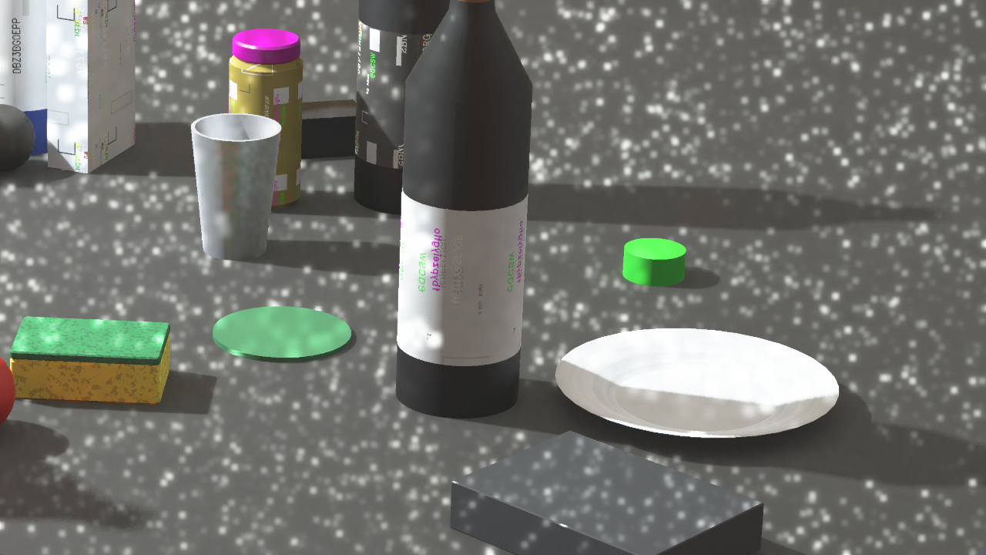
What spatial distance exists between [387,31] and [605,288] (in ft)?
0.93

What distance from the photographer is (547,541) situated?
2.09 metres

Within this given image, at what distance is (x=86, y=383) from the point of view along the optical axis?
2311mm

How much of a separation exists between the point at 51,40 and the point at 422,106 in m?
0.59

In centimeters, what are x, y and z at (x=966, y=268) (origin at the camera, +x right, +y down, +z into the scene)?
(38.0, -0.7, 264.4)

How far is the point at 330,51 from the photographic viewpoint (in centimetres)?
313.3

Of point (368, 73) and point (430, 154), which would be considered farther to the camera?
point (368, 73)

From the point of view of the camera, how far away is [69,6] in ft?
8.94

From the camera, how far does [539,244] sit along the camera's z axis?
8.714ft

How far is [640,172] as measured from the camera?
111.65 inches

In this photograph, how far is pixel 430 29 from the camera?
2656mm

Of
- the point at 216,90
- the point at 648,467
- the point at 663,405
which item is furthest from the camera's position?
the point at 216,90

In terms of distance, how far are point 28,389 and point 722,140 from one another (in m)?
0.83

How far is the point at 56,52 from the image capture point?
9.006ft

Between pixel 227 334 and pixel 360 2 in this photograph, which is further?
pixel 360 2

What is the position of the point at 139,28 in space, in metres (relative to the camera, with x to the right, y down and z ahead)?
(-0.341, -0.240, 3.177)

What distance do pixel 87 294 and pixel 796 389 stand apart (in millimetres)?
552
